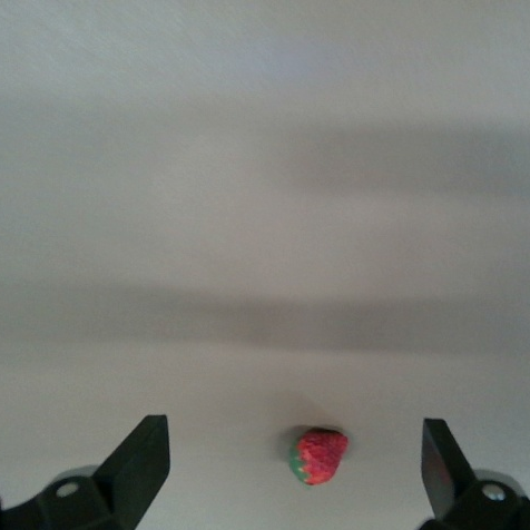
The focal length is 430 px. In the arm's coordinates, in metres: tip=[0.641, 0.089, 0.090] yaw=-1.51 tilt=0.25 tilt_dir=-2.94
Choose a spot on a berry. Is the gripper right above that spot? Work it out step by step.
Berry: pixel (320, 454)
Spot straight below the gripper: (301, 315)
Offset right in the picture ≈ 0.009 m
Offset up in the picture ≈ -0.089 m
Picture right, in the arm's axes = (cos(yaw), sin(yaw)) = (cos(-1.51), sin(-1.51)) = (0.061, -0.998)
Picture up, in the arm's axes = (-sin(yaw), cos(yaw)) = (0.998, 0.061)
Move = offset right × picture right + offset up × picture up = 0.009 × (0.061, -0.998) + (-0.089) × (0.998, 0.061) = (-0.088, -0.014) m
Goal = tip + move = (0.641, 0.089) + (-0.088, -0.014) = (0.553, 0.075) m
Distance to move = √((-0.088)² + (-0.014)²) = 0.089 m
Lined up (within 0.02 m)? 0.089 ≥ 0.02, so no
